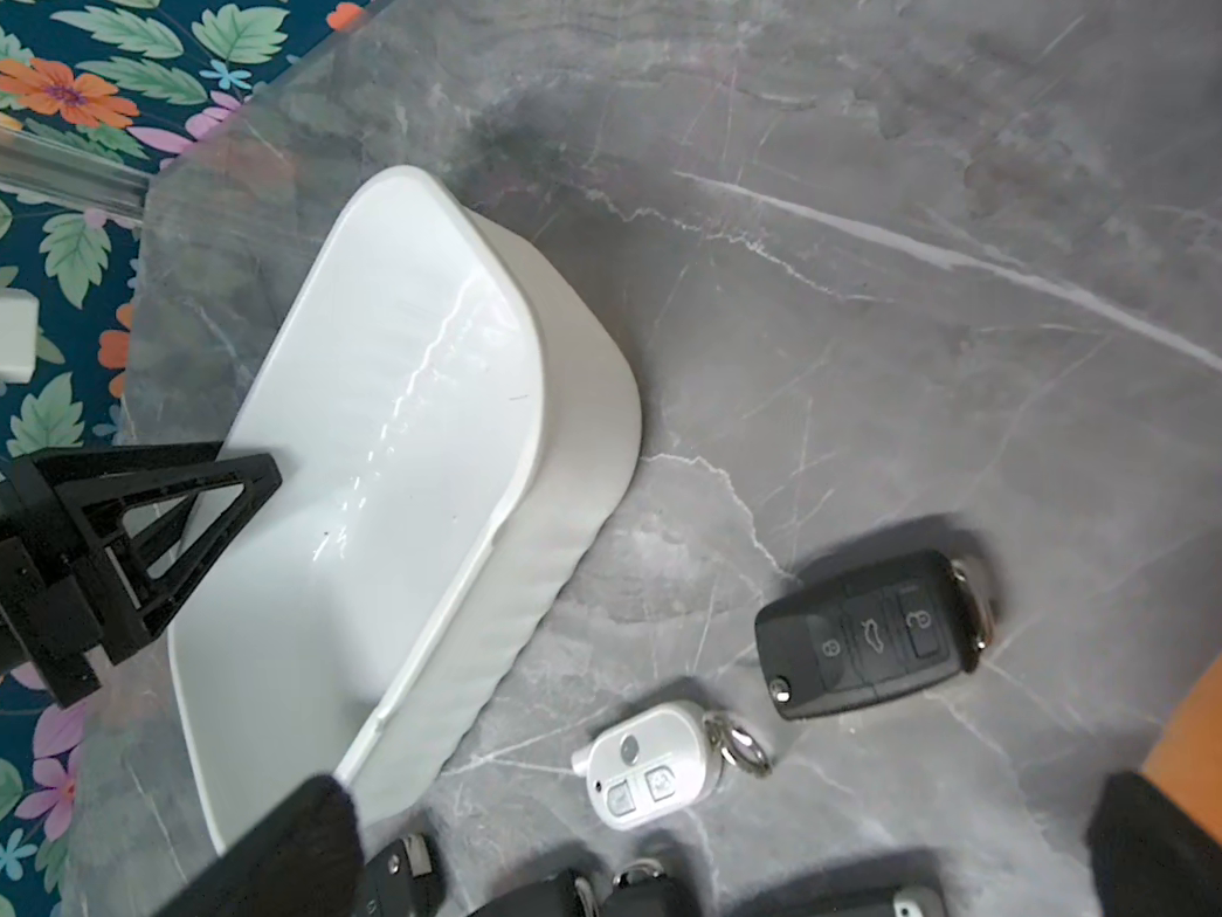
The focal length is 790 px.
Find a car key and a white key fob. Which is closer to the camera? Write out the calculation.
Car key: pixel (864, 639), depth ~ 21.7 cm
White key fob: pixel (654, 760), depth ~ 25.4 cm
Compare the depths: 21.7 < 25.4
Closer to the camera: car key
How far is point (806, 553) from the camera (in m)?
0.249
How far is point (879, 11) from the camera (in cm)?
26.4
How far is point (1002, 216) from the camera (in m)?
0.229
